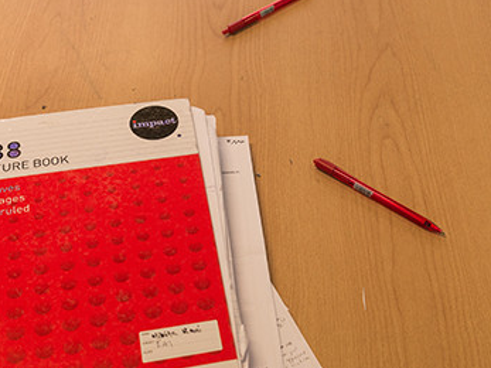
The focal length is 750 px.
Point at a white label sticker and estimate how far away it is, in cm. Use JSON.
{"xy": [180, 341], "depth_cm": 54.9}
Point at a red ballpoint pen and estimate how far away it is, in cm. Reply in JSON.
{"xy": [377, 196], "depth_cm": 64.7}
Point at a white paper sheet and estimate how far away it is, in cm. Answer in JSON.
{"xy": [252, 283], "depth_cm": 60.3}
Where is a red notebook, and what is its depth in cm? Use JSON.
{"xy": [85, 268], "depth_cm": 58.1}
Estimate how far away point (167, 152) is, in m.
0.64
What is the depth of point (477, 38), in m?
0.76
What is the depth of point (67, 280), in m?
0.57
